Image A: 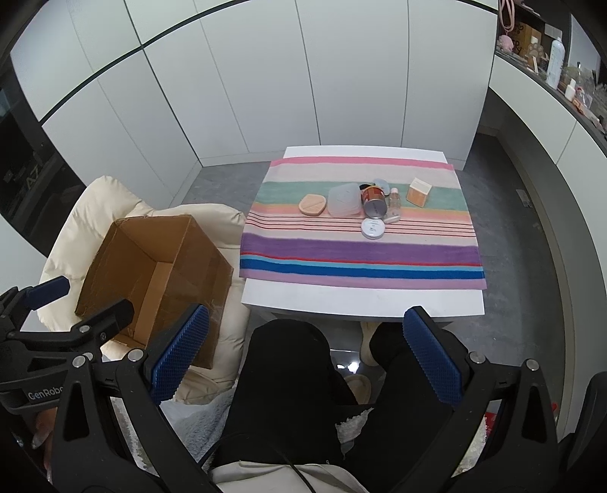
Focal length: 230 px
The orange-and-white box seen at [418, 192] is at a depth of 51 centimeters.
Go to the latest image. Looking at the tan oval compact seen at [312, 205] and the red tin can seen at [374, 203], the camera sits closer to the red tin can.
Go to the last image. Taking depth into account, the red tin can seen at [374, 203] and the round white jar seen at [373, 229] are 6 centimeters apart.
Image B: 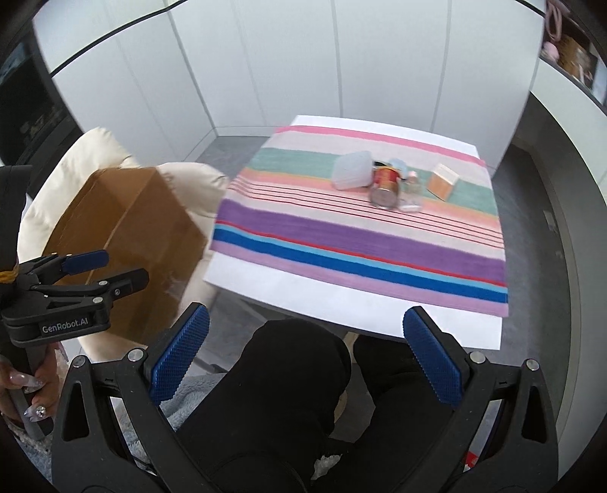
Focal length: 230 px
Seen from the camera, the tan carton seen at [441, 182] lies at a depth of 39 centimeters.
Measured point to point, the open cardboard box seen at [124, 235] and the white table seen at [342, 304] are 34 centimeters apart.
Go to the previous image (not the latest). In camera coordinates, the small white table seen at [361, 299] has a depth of 45 centimeters.
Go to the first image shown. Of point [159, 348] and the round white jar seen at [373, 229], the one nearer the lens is point [159, 348].
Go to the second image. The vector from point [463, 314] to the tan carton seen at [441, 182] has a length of 25 centimeters.
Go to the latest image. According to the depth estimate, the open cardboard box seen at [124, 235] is 27 centimeters from the camera.
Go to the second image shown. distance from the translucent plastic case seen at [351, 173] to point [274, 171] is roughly 18 centimeters
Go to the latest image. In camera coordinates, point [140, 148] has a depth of 92 centimeters.
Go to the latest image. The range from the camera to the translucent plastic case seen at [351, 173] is 42 centimeters.
